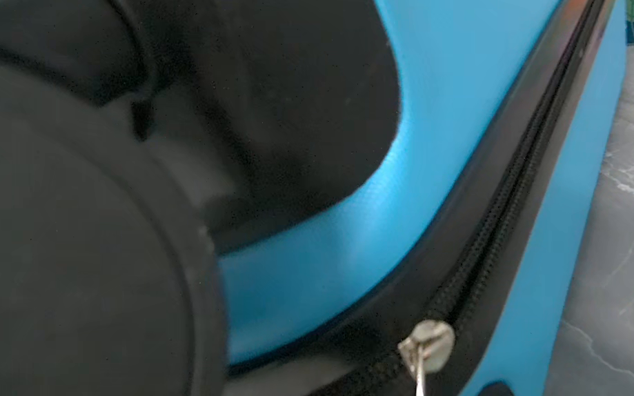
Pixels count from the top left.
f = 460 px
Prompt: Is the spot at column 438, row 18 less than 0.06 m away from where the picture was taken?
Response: No.

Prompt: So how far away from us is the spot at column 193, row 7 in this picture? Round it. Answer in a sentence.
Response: The estimated depth of the spot at column 193, row 7 from the camera is 0.08 m.

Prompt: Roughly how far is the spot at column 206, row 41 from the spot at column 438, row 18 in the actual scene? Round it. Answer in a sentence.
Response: The direct distance between the spot at column 206, row 41 and the spot at column 438, row 18 works out to 0.05 m.

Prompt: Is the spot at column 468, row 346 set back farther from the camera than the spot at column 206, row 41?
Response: Yes.

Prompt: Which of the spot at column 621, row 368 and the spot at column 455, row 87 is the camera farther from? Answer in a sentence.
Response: Of the two, the spot at column 621, row 368 and the spot at column 455, row 87, the farther is the spot at column 621, row 368.

